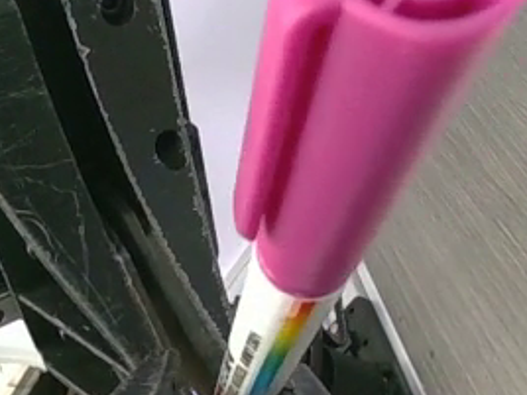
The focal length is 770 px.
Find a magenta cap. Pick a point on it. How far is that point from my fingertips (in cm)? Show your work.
Where the fingertips would meet: at (224, 369), depth: about 14.9 cm
Magenta cap: at (386, 12), depth: about 5.2 cm
Forward = object depth - fingertip depth = 5.2 - 14.9 = -9.7 cm
Right of the fingertips: about 1.3 cm
Down from the fingertips: about -3.6 cm
Straight-line distance = sqrt(forward^2 + right^2 + down^2) = sqrt((-9.7)^2 + 1.3^2 + (-3.6)^2) = 10.4 cm
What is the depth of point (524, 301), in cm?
50.6
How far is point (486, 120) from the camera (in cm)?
60.1
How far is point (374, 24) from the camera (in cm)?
5.2
